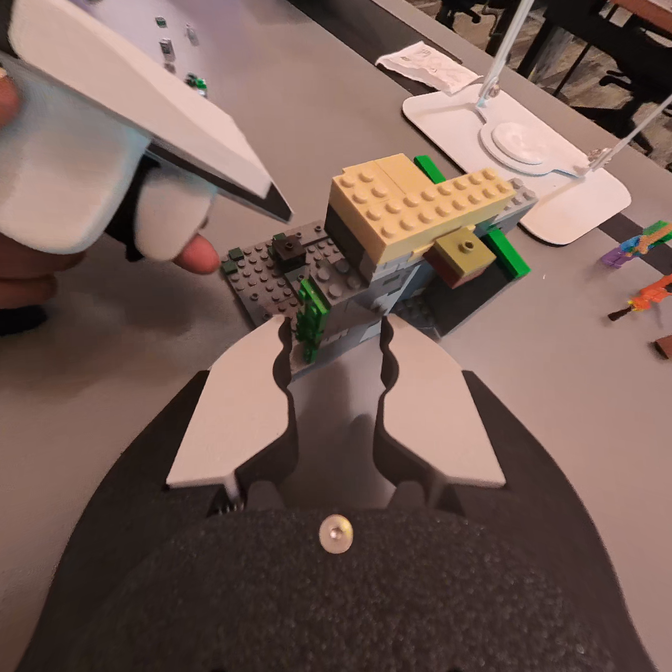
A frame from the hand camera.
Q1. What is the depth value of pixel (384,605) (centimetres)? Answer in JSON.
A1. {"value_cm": 4.2}

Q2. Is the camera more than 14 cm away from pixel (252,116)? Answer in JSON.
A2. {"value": true}

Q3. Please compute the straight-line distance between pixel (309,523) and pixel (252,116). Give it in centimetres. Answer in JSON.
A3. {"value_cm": 32.2}

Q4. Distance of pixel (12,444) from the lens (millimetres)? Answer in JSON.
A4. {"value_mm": 128}

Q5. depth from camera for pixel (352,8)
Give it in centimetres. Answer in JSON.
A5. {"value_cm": 39.4}

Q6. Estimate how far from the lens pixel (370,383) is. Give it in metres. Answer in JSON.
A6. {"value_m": 0.168}

